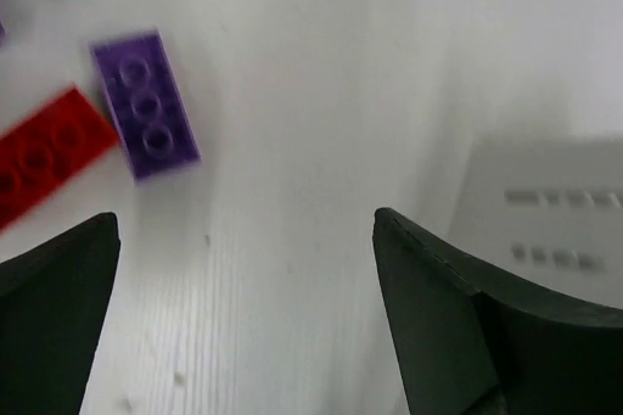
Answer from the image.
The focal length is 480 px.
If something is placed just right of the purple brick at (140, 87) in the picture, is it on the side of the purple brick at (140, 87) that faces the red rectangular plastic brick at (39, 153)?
No.
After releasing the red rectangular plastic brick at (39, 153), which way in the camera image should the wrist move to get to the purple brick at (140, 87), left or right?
Right.
